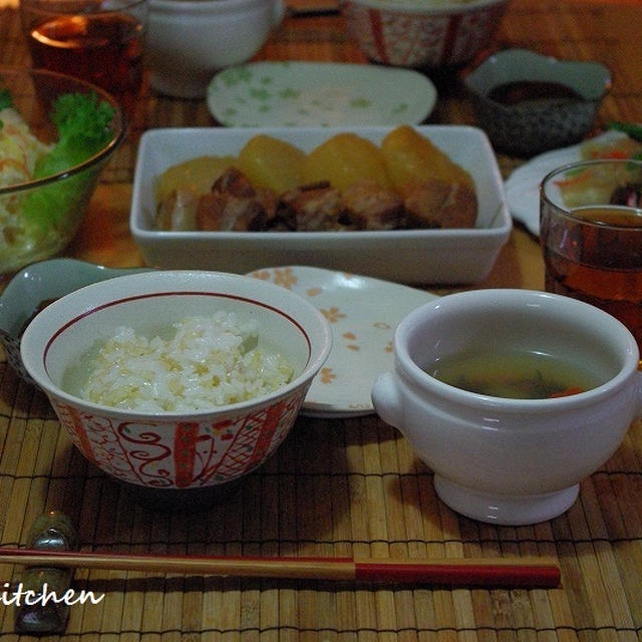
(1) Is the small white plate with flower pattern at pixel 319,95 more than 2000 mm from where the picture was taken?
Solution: no
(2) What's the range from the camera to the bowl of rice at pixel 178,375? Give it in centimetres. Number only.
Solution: 62.7
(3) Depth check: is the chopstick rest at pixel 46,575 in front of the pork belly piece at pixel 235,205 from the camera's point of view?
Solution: yes
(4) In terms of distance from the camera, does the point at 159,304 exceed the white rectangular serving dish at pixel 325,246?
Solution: no
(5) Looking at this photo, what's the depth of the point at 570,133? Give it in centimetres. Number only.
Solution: 91.4
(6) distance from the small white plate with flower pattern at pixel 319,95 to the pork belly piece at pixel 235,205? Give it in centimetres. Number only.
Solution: 24.4
